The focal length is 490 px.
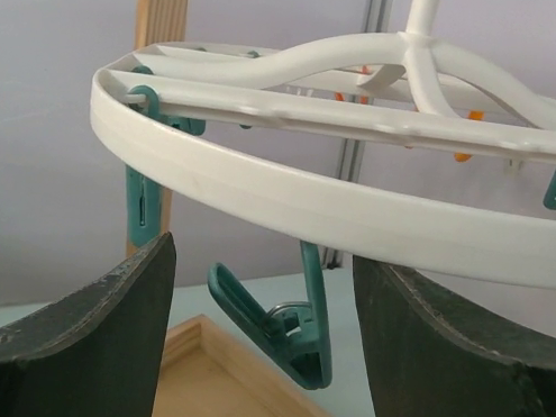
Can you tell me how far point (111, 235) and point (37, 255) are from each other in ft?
0.398

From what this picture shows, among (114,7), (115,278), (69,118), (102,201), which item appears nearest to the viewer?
(115,278)

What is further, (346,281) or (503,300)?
(346,281)

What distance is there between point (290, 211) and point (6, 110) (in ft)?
2.260

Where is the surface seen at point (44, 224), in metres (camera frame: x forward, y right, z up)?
(0.768, -0.375, -0.025)

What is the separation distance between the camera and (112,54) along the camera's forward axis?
0.680 m

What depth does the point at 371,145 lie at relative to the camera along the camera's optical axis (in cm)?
85.2

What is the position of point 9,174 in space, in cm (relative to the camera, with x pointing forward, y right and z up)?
(71.3, -40.3, 5.1)

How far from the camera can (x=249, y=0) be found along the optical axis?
27.88 inches

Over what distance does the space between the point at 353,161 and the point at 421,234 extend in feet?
2.589

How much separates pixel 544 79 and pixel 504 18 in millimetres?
92

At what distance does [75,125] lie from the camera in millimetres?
711

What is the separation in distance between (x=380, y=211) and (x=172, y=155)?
0.058 meters

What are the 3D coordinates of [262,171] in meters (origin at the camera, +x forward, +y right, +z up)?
(0.118, -0.004, 0.009)

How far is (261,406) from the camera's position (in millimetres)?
627

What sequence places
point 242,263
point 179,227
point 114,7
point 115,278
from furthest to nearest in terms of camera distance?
point 242,263 > point 179,227 > point 114,7 > point 115,278

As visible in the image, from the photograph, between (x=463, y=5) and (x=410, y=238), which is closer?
(x=410, y=238)

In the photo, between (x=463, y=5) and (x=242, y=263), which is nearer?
(x=463, y=5)

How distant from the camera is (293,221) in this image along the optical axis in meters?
0.117

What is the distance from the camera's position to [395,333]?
0.336ft

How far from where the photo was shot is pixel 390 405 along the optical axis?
0.108 metres

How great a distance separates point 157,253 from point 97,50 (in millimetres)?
636

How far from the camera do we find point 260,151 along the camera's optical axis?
83.6cm
